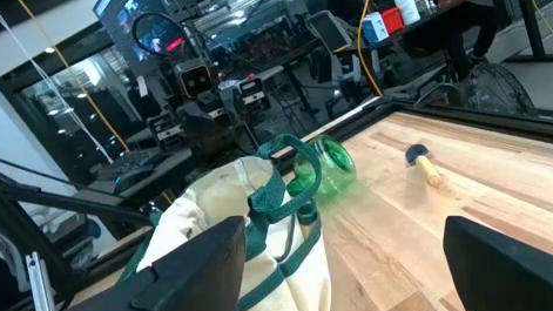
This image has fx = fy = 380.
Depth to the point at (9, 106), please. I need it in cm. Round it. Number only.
370
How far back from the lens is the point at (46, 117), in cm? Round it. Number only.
379
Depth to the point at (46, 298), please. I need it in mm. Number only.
686
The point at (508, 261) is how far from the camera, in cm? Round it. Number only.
7
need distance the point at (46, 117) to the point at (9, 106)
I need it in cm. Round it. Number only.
29
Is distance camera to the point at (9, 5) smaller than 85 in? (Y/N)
N.
